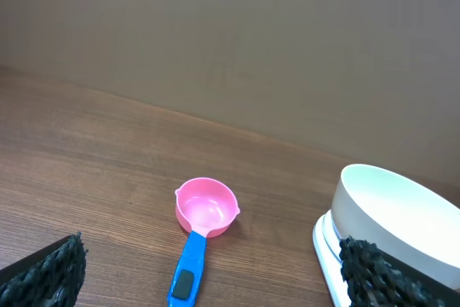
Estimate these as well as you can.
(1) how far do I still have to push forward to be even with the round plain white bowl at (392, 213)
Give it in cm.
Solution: 23.7 centimetres
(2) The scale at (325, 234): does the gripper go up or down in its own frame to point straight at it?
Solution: down
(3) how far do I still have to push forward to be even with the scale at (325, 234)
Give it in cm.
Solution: 19.2 centimetres
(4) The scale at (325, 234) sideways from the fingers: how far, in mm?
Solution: 132 millimetres right
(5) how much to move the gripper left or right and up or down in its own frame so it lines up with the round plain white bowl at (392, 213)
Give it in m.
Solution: 0.241 metres right, 0.170 metres down
